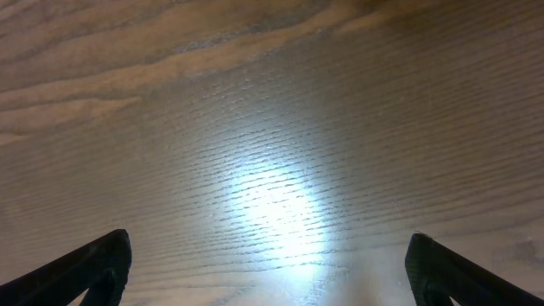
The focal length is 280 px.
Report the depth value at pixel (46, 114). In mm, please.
Approx. 208 mm
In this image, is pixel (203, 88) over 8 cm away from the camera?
Yep
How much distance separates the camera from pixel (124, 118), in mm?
Approx. 204 mm
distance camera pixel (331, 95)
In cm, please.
Approx. 18.4 cm
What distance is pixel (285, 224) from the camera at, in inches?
Approx. 8.8 in
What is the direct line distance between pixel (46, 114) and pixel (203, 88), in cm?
Approx. 12.7 cm
